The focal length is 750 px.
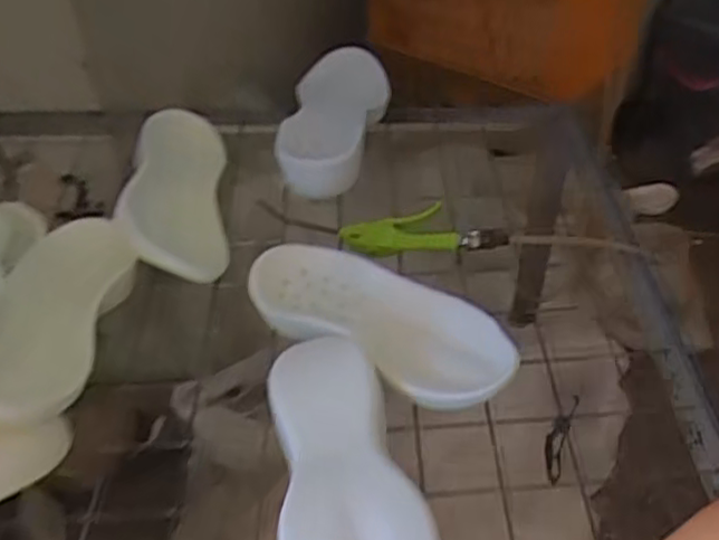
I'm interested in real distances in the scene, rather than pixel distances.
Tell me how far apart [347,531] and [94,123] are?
0.738m

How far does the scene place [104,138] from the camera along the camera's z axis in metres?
1.083

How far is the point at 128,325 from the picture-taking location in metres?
1.456

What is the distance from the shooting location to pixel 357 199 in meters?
1.283

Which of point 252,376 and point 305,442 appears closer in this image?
point 305,442

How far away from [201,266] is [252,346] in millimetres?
522

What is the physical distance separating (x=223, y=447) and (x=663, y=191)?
4.738ft

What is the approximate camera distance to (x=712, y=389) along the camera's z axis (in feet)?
5.269

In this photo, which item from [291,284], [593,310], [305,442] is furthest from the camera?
[593,310]

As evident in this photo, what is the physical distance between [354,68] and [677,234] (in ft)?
3.385

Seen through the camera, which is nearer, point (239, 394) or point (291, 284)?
point (291, 284)

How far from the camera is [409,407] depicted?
64.6 centimetres

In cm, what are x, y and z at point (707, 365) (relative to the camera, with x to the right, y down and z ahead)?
(75.9, 20.7, 156.4)

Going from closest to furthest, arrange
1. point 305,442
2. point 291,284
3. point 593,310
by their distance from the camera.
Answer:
point 305,442, point 291,284, point 593,310

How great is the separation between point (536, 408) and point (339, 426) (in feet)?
0.586

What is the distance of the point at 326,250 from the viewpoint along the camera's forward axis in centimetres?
76.0

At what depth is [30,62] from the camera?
1686 mm

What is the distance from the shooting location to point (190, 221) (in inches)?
31.26

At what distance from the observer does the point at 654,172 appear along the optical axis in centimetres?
195.5

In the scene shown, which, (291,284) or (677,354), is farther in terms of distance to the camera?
(291,284)

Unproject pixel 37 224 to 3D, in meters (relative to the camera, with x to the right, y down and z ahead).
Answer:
(-0.329, -0.047, 0.802)

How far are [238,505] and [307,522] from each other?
1.905 ft

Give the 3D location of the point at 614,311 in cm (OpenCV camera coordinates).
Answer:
(50.8, 8.2, 144.6)
